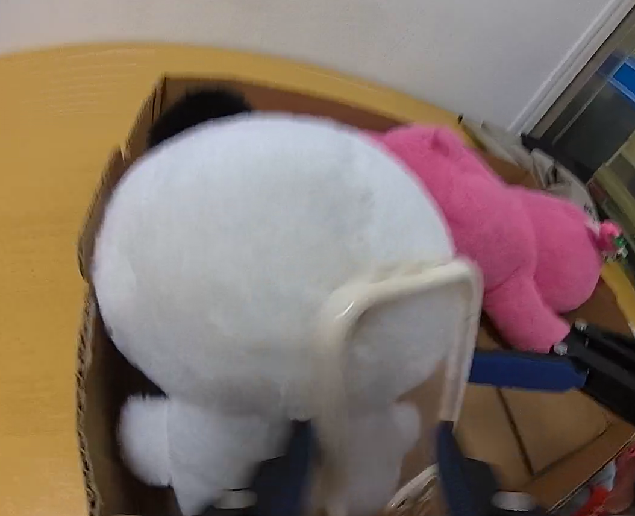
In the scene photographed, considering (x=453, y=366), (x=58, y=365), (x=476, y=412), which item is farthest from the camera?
(x=476, y=412)

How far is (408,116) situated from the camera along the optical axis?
0.66 meters

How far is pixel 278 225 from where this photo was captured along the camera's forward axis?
108 millimetres

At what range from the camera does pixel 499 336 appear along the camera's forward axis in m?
0.30

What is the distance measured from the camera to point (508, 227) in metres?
0.26

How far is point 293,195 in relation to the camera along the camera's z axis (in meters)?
0.11

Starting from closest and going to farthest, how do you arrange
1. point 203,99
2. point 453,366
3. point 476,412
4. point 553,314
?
1. point 453,366
2. point 203,99
3. point 476,412
4. point 553,314

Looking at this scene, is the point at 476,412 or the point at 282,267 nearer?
the point at 282,267

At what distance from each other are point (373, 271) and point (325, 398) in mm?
41

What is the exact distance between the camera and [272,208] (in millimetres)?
109

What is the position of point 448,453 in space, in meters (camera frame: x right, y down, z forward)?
(0.037, 0.055, 0.090)

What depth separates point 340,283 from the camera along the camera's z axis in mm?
107

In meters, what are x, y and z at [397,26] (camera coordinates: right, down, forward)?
(0.139, -0.486, 0.645)

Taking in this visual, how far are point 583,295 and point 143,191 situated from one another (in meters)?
0.37

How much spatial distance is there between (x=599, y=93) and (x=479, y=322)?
3.064 ft

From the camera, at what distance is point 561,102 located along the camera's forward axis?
0.81 meters

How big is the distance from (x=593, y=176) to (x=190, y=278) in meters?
1.05

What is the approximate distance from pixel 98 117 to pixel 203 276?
38.2 cm

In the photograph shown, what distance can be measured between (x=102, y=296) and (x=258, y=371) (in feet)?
0.22

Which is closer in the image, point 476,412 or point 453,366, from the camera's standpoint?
point 453,366

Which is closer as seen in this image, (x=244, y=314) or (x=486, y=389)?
(x=244, y=314)

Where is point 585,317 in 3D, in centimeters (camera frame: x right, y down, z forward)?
(30.4, 5.5, 34.1)

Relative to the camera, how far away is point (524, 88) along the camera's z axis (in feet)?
2.60
